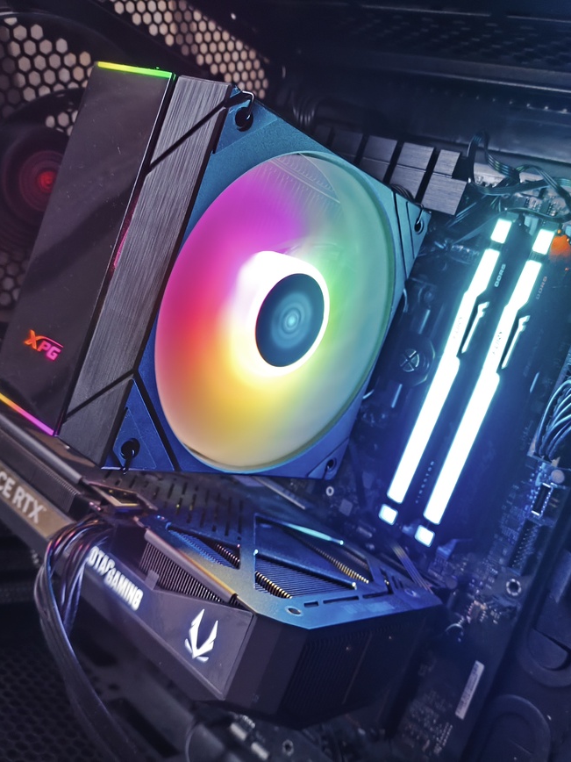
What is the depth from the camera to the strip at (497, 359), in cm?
27.8
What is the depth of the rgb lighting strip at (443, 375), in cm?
28.9
